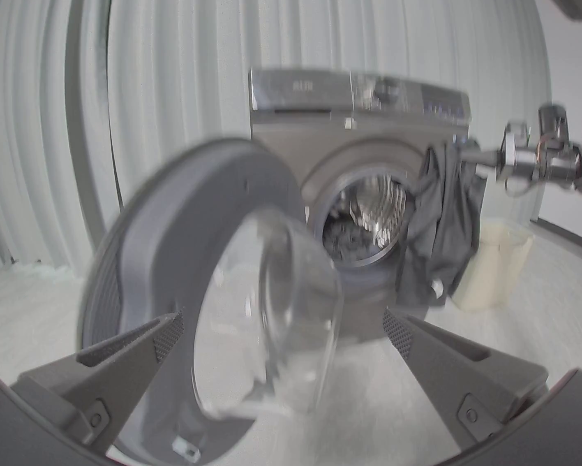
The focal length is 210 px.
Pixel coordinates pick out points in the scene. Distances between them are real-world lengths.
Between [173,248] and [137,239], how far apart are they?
0.02 metres

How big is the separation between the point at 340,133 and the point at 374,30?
37.01 inches

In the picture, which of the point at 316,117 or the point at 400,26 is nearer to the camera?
the point at 316,117

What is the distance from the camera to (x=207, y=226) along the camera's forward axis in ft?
0.52

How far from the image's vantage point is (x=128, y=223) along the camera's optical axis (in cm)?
11.1

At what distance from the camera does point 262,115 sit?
0.39 metres

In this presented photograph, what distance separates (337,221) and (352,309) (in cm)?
31.4

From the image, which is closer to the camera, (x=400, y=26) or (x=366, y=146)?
(x=366, y=146)

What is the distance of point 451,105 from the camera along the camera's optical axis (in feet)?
1.36

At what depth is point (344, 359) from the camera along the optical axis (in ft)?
2.29

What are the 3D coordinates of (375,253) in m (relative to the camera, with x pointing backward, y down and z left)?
(-0.736, 0.077, -0.297)

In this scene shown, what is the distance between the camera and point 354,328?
2.217 ft

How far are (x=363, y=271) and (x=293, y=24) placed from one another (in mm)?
1087

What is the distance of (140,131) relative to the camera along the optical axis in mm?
786

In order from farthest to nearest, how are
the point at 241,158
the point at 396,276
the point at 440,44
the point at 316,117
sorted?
the point at 440,44
the point at 396,276
the point at 316,117
the point at 241,158

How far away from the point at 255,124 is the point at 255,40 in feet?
2.36

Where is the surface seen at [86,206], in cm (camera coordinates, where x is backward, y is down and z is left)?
(-84.3, -10.7, 109.3)

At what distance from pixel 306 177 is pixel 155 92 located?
864mm

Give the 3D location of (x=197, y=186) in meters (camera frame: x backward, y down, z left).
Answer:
(-0.141, -0.033, 0.067)

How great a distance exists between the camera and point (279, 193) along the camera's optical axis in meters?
0.29

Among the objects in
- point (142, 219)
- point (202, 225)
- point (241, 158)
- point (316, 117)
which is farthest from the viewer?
point (316, 117)

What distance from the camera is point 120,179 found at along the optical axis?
84.6cm

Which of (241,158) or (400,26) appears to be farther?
(400,26)
